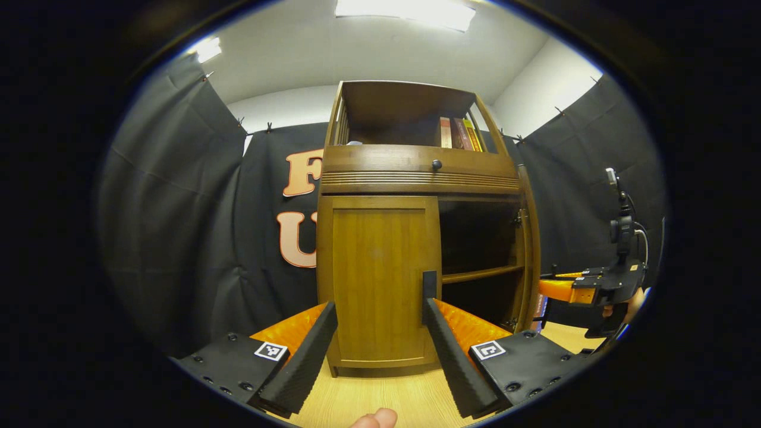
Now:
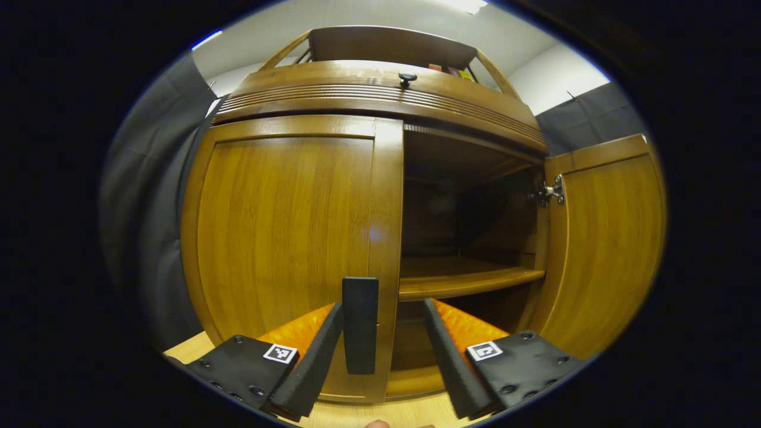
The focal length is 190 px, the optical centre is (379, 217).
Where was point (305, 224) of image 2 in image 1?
[400, 252]
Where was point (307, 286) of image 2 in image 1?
[401, 280]
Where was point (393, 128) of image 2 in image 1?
[433, 202]
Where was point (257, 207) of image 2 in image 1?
[373, 246]
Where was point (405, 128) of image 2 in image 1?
[439, 200]
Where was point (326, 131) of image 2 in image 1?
[402, 206]
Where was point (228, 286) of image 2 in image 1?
[354, 288]
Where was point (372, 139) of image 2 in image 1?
[424, 210]
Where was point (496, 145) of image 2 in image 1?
[485, 199]
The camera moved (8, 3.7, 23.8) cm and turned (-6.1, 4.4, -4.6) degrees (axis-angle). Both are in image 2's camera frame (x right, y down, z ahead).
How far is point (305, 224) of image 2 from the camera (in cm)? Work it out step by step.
In image 1: (400, 252)
Lens distortion: small
With the camera's turn undone = (400, 252) rotated by (6.1, -4.4, 4.6) degrees = (383, 232)
Disparity in x = 383 − 305 = 78 px
Pixels from centre = 383 − 379 = 4 px
Depth = (focal length × move right − pixels from centre × move ahead) / disparity = (190 × 8 − 4 × 23.8) / 78 = (1520 − 95.2) / 78 = 1424.8 / 78 = 18.3 cm
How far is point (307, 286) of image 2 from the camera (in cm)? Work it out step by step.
In image 1: (401, 280)
Lens distortion: too large to triangulate
Depth ≈ 17.2 cm
